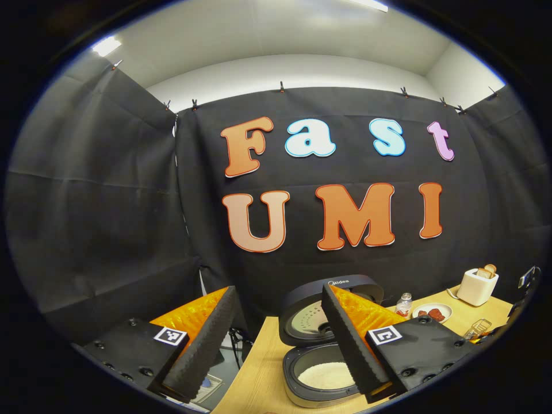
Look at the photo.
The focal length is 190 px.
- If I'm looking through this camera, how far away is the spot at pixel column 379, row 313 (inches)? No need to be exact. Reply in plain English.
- The camera sees the spot at pixel column 379, row 313 at a depth of 3 inches.
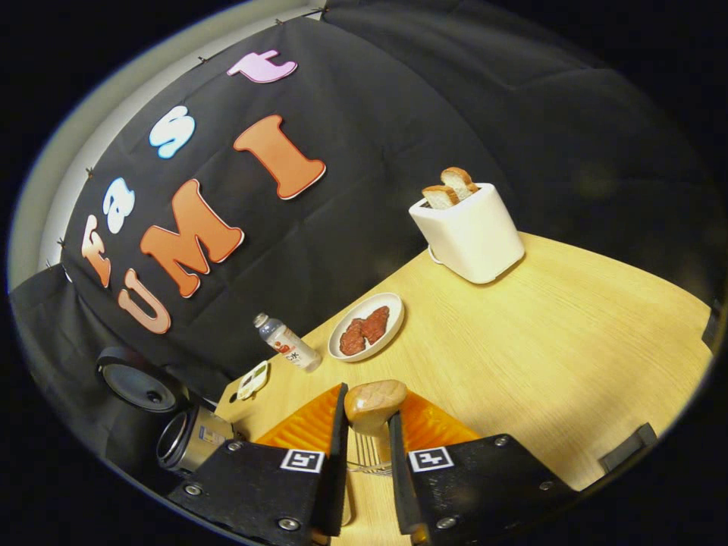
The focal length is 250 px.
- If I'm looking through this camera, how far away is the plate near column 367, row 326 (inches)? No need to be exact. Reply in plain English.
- The camera sees the plate near column 367, row 326 at a depth of 20 inches.
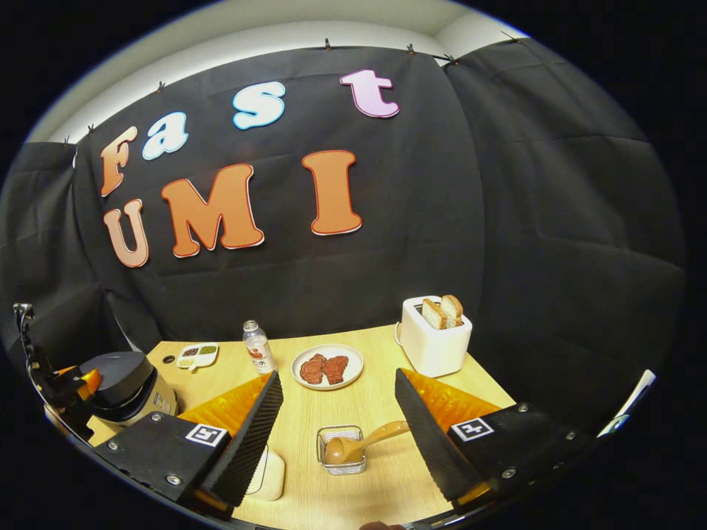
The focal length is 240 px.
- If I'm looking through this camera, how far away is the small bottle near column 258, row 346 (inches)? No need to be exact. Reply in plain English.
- The camera sees the small bottle near column 258, row 346 at a depth of 21 inches.
